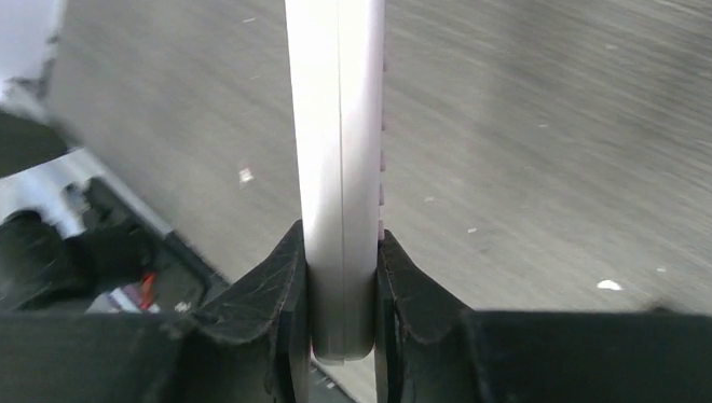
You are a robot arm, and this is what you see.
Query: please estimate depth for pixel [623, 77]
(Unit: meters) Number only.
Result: 0.243
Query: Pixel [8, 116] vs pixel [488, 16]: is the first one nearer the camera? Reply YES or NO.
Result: YES
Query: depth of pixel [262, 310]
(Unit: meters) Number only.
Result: 0.081
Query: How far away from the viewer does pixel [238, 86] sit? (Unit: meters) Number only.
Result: 0.381
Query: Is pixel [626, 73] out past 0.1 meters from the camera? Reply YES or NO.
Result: YES
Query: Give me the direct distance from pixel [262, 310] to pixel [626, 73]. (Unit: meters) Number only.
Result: 0.241
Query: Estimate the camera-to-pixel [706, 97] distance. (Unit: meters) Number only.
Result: 0.226
